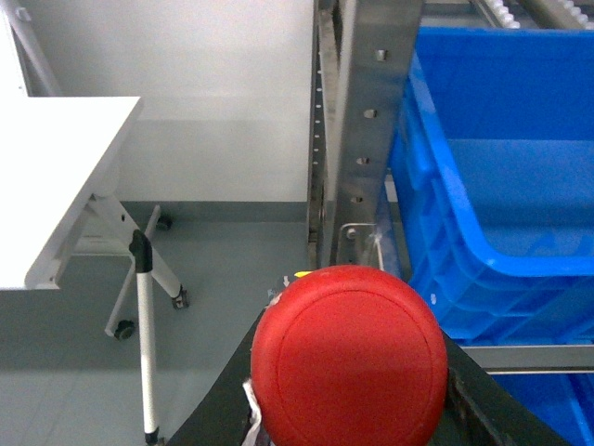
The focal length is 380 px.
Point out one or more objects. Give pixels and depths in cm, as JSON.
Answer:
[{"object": "red button", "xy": [348, 358], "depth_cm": 6.5}]

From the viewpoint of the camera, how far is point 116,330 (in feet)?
3.70

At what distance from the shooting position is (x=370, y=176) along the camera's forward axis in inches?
14.63

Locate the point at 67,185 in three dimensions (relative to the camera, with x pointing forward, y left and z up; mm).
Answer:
(595, 376, 79)

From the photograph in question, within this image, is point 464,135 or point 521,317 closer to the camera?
point 521,317

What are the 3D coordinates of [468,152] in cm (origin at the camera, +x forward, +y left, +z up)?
(53.5, -23.5, 11.7)

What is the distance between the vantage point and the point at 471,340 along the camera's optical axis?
1.141 ft

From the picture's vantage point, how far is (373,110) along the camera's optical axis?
12.82 inches

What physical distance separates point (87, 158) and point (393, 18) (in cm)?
57.2

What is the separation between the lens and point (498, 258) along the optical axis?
242mm

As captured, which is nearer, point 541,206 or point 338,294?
point 338,294

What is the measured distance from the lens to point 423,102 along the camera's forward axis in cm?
34.3

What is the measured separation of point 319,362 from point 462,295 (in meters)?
0.25

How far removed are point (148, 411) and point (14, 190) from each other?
588 millimetres

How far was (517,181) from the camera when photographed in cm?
51.1

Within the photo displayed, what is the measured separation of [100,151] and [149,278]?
0.35 metres

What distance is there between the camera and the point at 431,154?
12.58 inches
